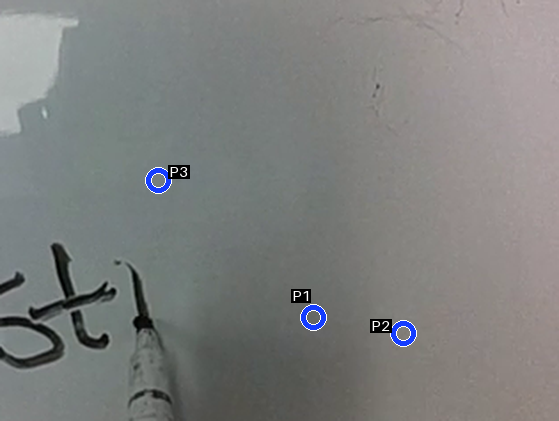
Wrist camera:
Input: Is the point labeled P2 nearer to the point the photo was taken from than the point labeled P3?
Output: No
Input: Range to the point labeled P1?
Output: ~0.156 m
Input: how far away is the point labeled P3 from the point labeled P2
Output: ~0.079 m
